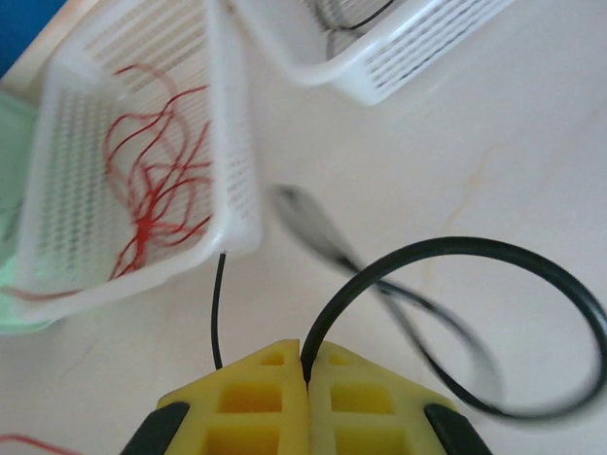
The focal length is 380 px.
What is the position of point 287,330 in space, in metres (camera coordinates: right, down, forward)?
(-0.014, 0.087, 0.326)

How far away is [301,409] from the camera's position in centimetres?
6.2

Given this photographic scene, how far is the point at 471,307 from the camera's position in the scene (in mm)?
262

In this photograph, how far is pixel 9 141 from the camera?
0.425m

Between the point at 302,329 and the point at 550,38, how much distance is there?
0.297 m

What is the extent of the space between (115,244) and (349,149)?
0.295 metres

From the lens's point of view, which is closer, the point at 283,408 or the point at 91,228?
the point at 283,408

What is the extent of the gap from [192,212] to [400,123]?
232 mm

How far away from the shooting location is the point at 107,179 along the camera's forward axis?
470 mm

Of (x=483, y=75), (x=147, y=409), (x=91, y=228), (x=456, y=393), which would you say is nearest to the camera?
(x=456, y=393)

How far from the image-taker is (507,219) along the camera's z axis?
0.874 ft

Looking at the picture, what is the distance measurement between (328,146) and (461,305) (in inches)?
7.15

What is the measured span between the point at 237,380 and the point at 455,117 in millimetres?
293

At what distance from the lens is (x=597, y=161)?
249mm

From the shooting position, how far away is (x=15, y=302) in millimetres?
353

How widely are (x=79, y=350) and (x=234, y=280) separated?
240 mm

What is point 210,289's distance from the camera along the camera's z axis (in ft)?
1.246

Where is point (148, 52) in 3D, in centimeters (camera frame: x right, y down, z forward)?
(-19.5, -22.1, 47.5)

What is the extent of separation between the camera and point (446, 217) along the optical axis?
287 mm

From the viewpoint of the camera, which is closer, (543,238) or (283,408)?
(283,408)

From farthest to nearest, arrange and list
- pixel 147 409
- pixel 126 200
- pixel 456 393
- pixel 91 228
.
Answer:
pixel 126 200
pixel 91 228
pixel 147 409
pixel 456 393

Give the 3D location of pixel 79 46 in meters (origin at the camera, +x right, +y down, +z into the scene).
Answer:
(-0.276, -0.223, 0.463)

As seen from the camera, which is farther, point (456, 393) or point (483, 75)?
point (483, 75)
